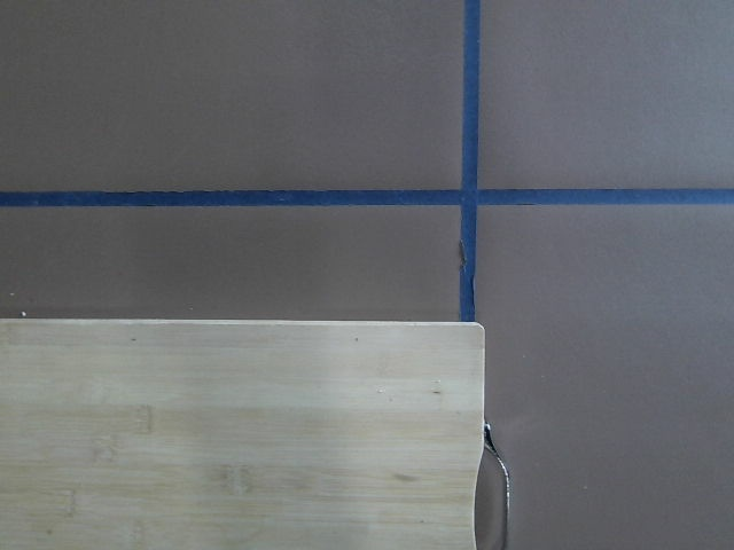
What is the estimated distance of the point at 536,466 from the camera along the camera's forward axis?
350 mm

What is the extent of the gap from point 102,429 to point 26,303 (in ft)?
0.329

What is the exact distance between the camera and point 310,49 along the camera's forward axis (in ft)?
1.139

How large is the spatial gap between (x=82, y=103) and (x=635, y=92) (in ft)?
1.193

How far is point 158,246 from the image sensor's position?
13.88 inches

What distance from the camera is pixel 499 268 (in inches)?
13.69

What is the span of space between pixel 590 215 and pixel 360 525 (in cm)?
24.9

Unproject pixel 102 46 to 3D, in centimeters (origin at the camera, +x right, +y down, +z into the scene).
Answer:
(-17.6, -15.1, 35.0)

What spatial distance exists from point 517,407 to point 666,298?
120 millimetres

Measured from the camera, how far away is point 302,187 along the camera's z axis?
1.147ft

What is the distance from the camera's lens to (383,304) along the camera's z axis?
35.0cm

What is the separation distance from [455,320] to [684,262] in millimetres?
153

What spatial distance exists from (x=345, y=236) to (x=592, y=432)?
0.680 feet

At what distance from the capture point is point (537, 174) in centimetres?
34.6

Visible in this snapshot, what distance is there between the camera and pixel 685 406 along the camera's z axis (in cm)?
34.7

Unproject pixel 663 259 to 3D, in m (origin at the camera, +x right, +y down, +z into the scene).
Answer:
(0.192, -0.009, 0.345)

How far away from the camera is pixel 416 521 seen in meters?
0.338

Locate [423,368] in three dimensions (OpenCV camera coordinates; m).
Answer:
(0.035, 0.060, 0.336)
